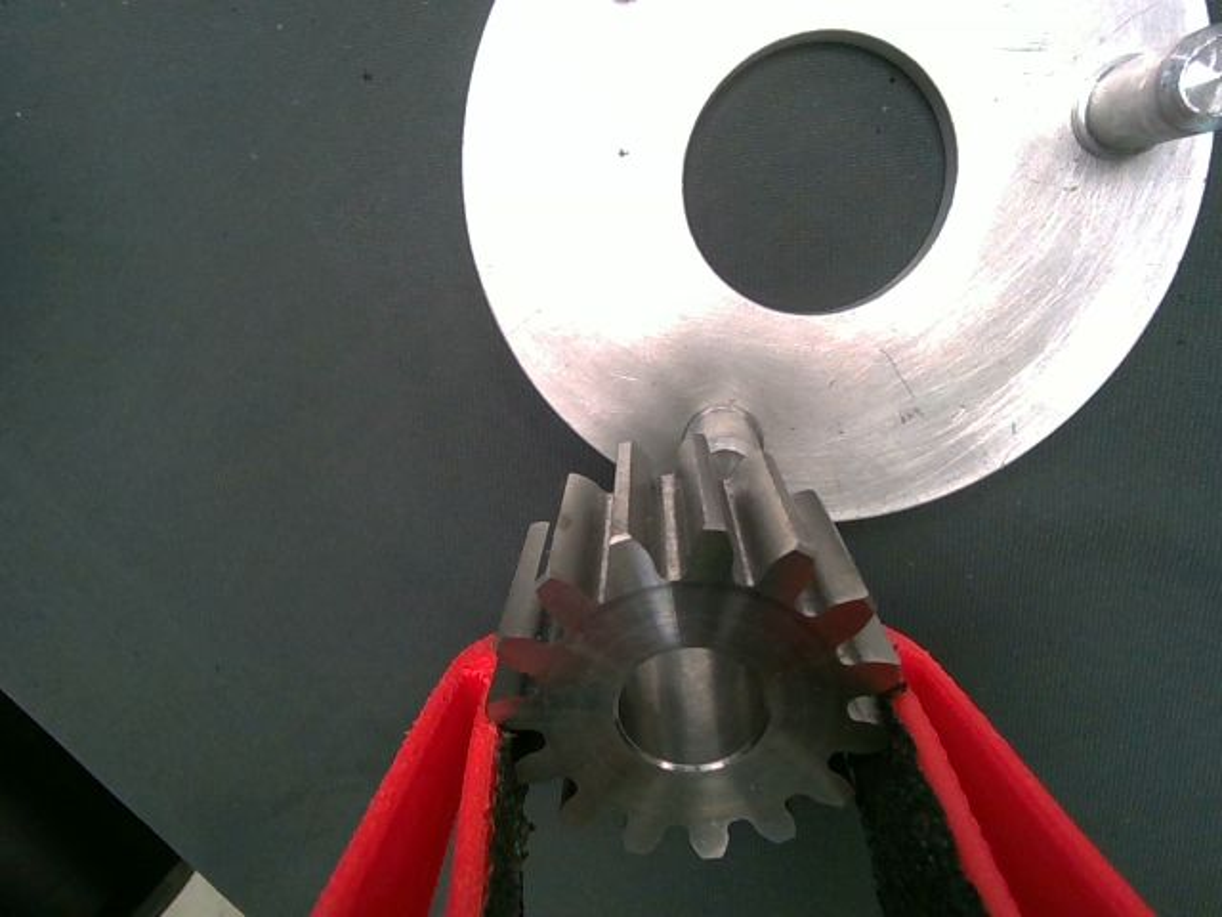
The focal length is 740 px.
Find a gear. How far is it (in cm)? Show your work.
Pixel: (707, 658)
Edges: (600, 490), (768, 837)
Span in the image = √((768 - 600)² + (837 - 490)²) = 386 px
Physical span ≈ 4.4 cm
Distance from the camera = focal length × physical span / span in the image = 740 × 4.4 / 386 = 8.4 cm
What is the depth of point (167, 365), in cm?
16.6
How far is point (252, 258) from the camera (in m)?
0.157
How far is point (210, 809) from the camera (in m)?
0.198
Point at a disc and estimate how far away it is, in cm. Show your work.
Pixel: (892, 400)
Edges: (476, 258), (1179, 258)
Span in the image = 1179 - 476 = 703 px
Physical span ≈ 13.1 cm
Distance from the camera = focal length × physical span / span in the image = 740 × 13.1 / 703 = 13.8 cm
